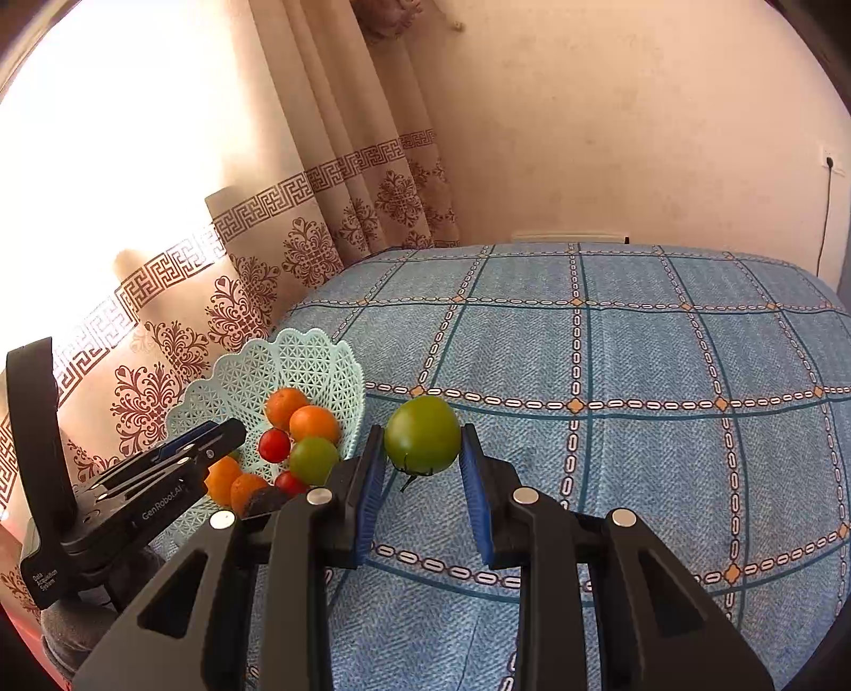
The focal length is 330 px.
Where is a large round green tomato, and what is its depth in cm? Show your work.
Pixel: (424, 432)
Edges: (406, 402), (438, 471)
Apparent size = √((438 − 406)² + (471 − 402)²) = 76 px
Real size ≈ 2.7 cm
Depth = focal length × real size / apparent size = 330 × 2.7 / 76 = 11.7 cm
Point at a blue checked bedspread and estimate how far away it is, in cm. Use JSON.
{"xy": [675, 385], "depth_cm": 19.6}
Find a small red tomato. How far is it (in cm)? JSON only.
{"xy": [273, 447], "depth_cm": 22.9}
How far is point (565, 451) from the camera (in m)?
0.194
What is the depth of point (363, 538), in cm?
7.0
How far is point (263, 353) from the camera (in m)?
0.297
